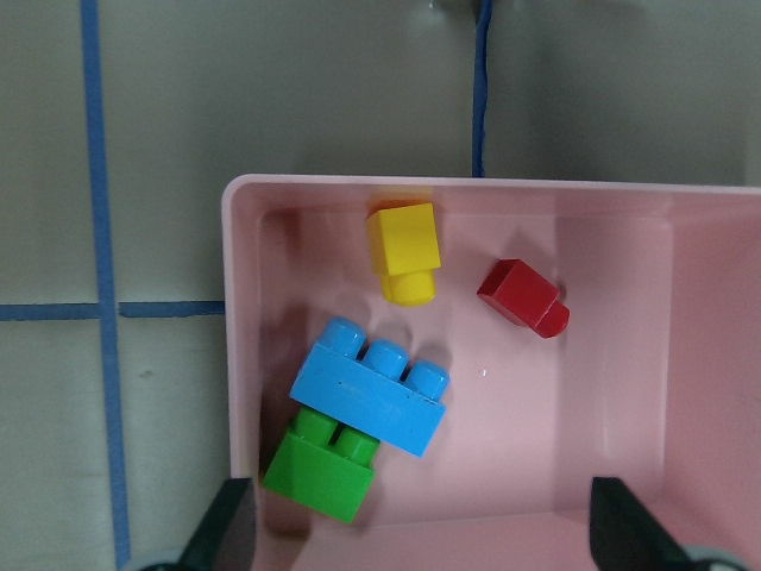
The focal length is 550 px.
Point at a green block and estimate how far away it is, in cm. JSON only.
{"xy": [321, 469], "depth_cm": 34.5}
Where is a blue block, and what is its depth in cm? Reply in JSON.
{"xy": [365, 393], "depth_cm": 34.4}
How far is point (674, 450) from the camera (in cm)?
41.3
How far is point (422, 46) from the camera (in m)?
0.366
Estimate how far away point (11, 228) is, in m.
0.335
